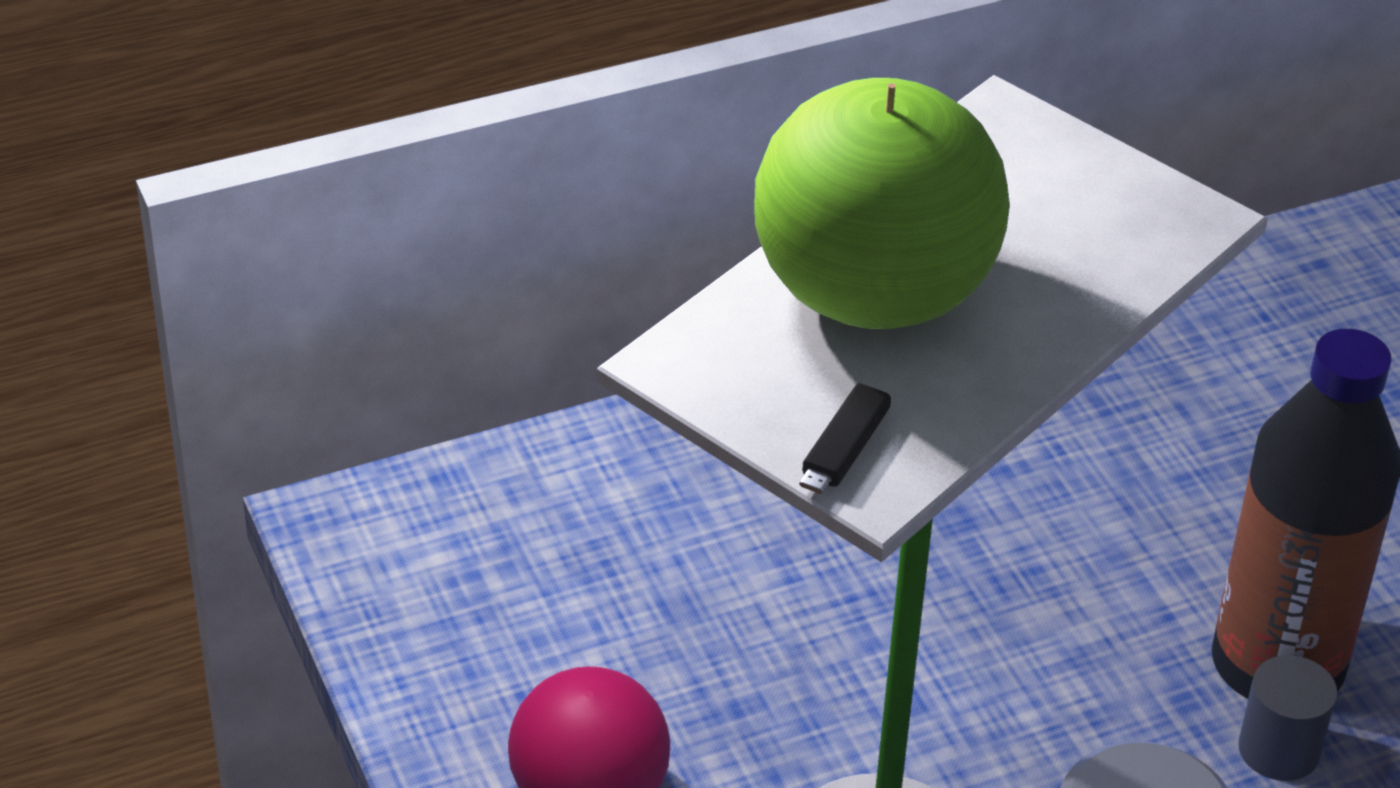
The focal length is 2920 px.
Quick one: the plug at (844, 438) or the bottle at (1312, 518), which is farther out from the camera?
bottle
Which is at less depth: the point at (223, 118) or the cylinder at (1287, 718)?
cylinder at (1287, 718)
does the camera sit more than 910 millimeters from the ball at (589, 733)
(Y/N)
Y
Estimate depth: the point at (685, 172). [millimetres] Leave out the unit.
1439
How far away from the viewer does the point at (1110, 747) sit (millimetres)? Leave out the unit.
1091
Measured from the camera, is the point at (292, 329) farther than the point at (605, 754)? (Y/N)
Y
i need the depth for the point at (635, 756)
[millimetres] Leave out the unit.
1171
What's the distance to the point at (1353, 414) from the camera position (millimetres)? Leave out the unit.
1166
